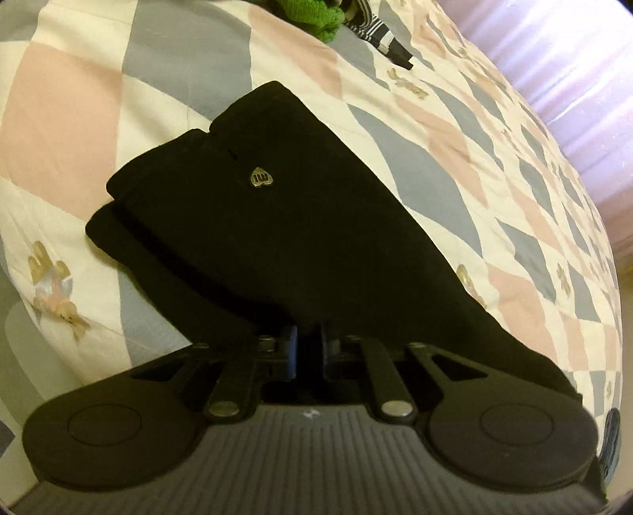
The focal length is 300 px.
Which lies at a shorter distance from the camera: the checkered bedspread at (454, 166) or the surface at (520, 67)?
The checkered bedspread at (454, 166)
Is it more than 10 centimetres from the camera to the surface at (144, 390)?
No
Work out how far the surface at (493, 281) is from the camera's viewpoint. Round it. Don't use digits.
Twenty-nine centimetres
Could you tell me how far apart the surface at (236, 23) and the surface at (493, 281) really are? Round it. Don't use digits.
Thirty-eight centimetres
